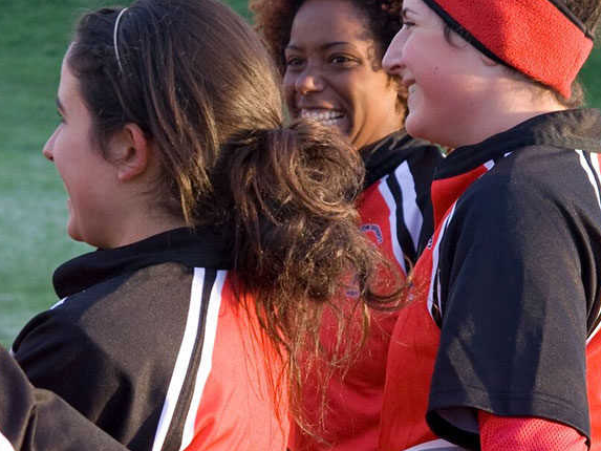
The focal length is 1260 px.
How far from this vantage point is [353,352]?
8.79 feet

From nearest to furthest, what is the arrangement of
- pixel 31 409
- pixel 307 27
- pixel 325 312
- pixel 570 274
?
pixel 31 409
pixel 570 274
pixel 325 312
pixel 307 27

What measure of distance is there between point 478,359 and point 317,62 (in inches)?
63.2

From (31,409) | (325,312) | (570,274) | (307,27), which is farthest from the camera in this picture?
(307,27)

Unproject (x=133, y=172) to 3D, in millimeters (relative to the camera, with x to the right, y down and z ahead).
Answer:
(-289, -92, 2175)

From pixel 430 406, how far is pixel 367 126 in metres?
1.45

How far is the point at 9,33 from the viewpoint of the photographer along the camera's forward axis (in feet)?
103

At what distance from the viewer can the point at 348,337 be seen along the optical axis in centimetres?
263

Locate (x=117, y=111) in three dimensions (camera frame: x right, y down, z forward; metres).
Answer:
(-0.32, -0.20, 2.18)

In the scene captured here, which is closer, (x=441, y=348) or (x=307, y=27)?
(x=441, y=348)

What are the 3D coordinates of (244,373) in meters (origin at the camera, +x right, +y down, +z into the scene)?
(-0.09, 0.25, 2.08)

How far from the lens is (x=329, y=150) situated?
7.36 ft

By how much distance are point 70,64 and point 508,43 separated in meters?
0.79

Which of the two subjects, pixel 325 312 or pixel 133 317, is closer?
pixel 133 317

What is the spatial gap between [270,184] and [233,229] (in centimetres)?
10

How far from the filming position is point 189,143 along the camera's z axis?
2.14m

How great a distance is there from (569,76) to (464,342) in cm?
64

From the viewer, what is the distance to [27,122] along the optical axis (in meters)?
25.0

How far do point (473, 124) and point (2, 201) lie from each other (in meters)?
14.6

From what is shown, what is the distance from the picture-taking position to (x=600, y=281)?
2.07 meters

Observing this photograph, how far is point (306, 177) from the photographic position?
2158 millimetres

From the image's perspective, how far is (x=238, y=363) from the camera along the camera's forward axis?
81.4 inches

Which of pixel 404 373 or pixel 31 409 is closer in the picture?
pixel 31 409
